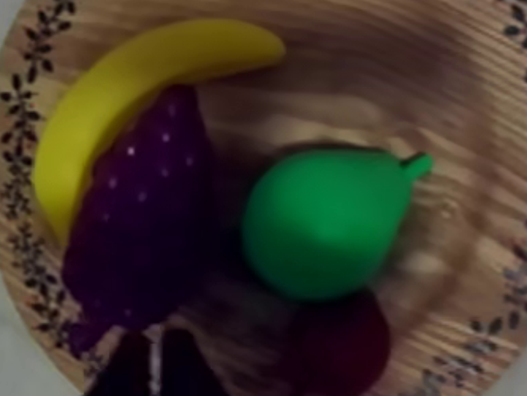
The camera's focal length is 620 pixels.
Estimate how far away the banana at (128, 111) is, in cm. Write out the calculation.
Actual size: about 12.4 cm
Endpoints: (35, 191), (235, 21)
Apparent size = sqrt((235 - 35)^2 + (191 - 21)^2) = 262 px
Distance from the camera = focal length * actual size / apparent size = 620 * 12.4 / 262 = 29.3 cm
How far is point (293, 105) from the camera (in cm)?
28.7
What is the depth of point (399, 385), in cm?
27.4
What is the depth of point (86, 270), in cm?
27.2
